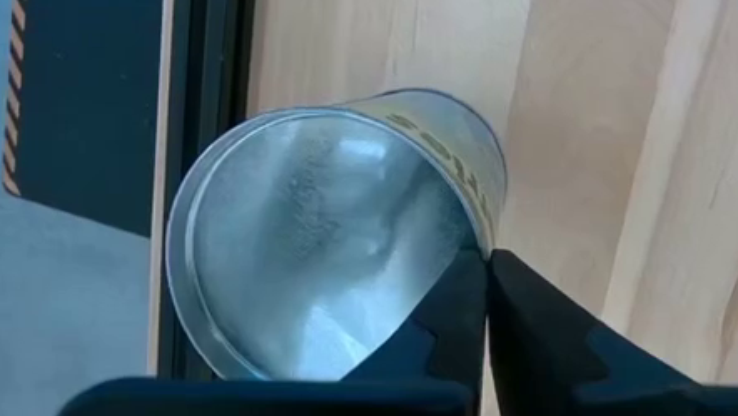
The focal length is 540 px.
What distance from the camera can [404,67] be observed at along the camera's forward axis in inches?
7.18

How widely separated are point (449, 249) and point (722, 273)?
0.123 m

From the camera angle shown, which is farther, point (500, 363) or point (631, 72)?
point (631, 72)

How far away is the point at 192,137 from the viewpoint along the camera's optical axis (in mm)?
202

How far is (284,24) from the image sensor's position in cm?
18.7

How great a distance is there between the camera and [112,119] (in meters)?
0.208

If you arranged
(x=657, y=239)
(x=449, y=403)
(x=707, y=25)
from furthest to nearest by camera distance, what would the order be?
(x=657, y=239), (x=707, y=25), (x=449, y=403)

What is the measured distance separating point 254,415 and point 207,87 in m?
0.176

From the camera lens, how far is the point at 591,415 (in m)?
0.051

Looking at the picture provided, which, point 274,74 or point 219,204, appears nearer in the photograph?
point 219,204

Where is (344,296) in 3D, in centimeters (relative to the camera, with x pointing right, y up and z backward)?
(-0.5, -2.0, -12.7)

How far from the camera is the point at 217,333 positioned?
0.129 m

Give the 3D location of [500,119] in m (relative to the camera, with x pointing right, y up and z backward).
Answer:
(0.045, 0.030, -0.180)

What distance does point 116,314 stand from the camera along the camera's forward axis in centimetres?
124.4

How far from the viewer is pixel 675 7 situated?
157mm

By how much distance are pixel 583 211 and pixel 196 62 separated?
0.146 metres

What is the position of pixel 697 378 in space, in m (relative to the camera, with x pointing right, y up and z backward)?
(0.122, -0.064, -0.190)

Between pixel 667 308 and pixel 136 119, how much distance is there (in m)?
0.204

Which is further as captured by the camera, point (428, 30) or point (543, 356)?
point (428, 30)

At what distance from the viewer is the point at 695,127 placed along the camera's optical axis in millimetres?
166

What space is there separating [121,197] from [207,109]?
2.05 inches

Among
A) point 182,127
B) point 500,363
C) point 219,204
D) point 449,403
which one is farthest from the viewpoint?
point 182,127

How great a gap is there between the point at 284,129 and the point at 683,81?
0.130m
